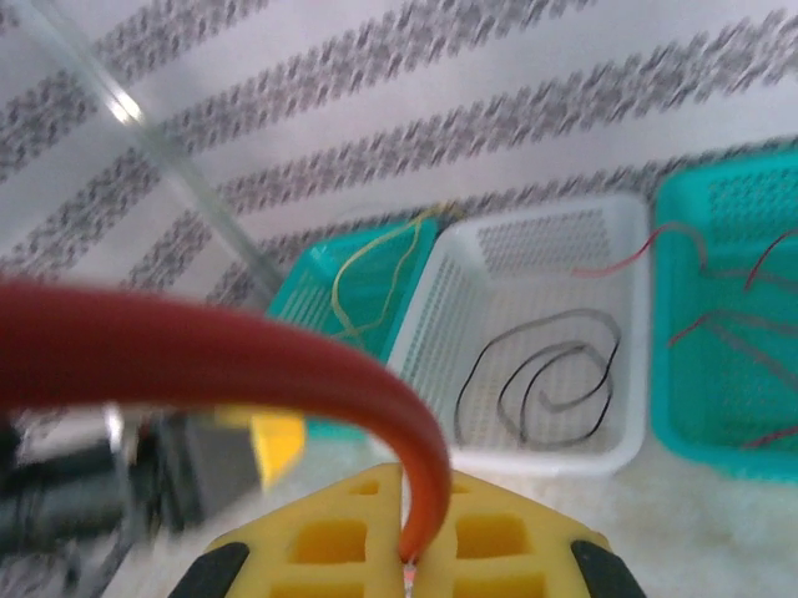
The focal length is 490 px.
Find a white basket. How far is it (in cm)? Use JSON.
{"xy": [496, 274], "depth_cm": 69.9}
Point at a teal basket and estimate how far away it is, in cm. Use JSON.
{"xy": [716, 399], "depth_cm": 46.3}
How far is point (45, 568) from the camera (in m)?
0.677
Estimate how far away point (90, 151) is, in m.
0.753
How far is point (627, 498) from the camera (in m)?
0.446
